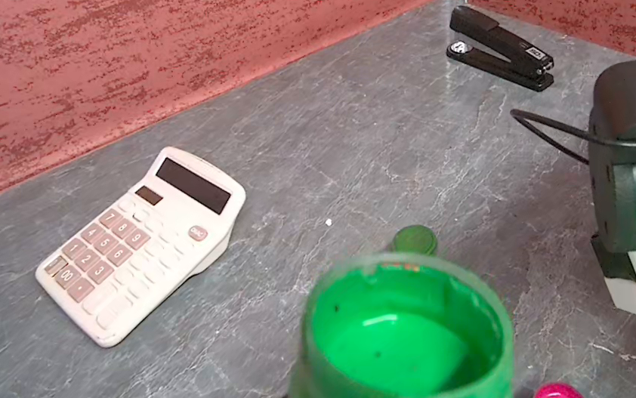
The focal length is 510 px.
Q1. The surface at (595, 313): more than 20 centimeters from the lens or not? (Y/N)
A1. Y.

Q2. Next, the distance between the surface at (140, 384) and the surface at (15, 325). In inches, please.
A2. 5.0 inches.

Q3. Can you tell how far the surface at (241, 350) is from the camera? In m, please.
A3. 0.383 meters.

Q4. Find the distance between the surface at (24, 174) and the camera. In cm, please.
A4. 61.8 centimeters.

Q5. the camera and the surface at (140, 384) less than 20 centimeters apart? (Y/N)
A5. N.

